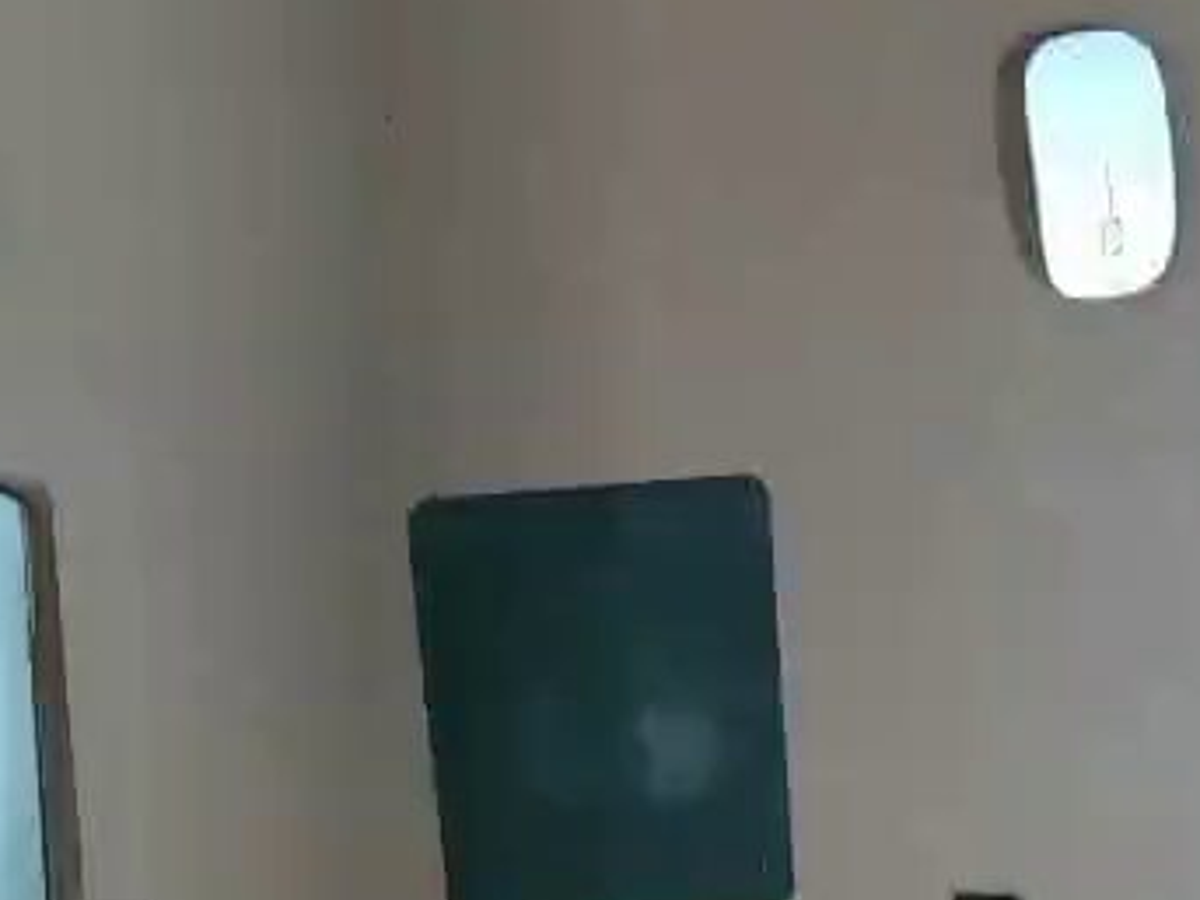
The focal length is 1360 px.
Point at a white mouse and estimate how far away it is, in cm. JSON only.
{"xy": [1096, 106], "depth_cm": 57.0}
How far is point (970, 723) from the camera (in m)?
0.62
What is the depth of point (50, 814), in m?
0.63
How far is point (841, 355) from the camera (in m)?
0.60
